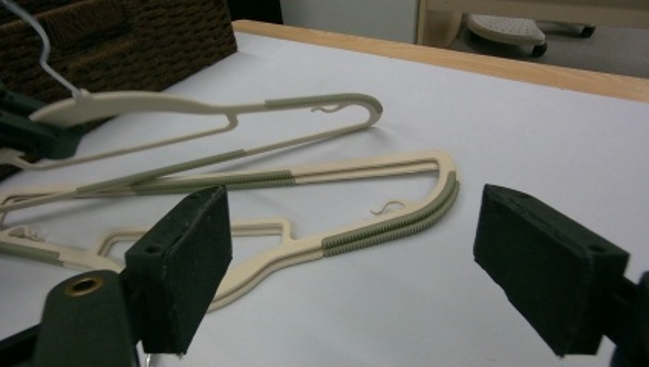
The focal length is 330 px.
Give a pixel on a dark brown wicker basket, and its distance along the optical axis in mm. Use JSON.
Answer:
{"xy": [153, 38], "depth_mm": 409}

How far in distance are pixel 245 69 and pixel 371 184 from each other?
11.33 inches

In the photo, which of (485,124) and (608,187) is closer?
(608,187)

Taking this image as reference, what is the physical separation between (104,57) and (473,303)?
436 mm

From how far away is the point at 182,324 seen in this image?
2.78 inches

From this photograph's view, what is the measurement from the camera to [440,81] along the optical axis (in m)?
0.385

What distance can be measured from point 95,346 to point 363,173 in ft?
0.813

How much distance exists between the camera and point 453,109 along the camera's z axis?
343 millimetres

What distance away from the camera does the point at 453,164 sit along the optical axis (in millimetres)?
268

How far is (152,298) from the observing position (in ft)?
0.218

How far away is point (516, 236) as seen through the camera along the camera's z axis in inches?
3.14

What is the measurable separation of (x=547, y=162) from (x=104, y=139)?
0.446 meters

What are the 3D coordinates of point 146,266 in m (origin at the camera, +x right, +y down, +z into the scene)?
(-0.035, 0.016, 0.065)

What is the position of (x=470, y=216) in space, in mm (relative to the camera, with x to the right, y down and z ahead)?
(108, 25, 245)

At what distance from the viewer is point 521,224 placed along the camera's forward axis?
0.256 feet

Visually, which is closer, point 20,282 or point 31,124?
point 31,124

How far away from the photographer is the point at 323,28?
1651 millimetres

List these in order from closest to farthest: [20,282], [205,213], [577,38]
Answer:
[205,213]
[20,282]
[577,38]
